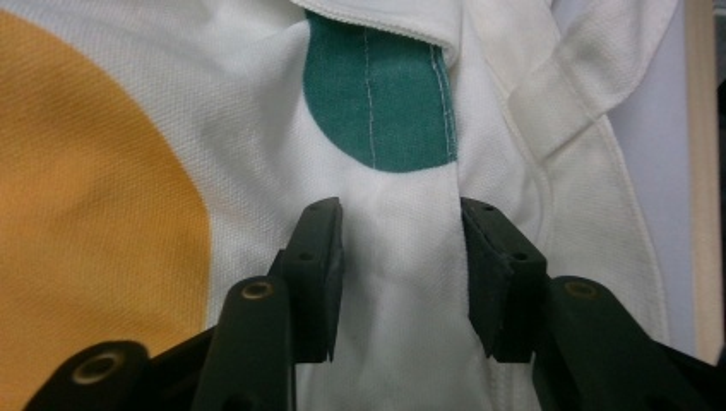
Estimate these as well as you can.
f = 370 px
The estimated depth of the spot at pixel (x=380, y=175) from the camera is 10 cm.
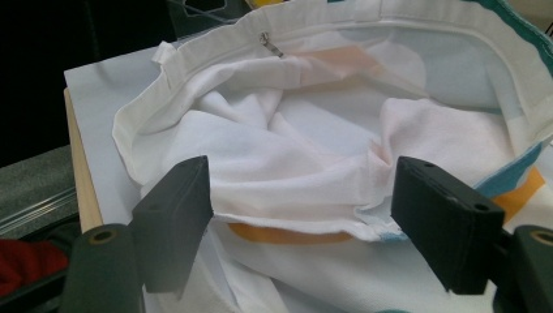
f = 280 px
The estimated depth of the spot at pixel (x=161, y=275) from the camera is 7 cm.
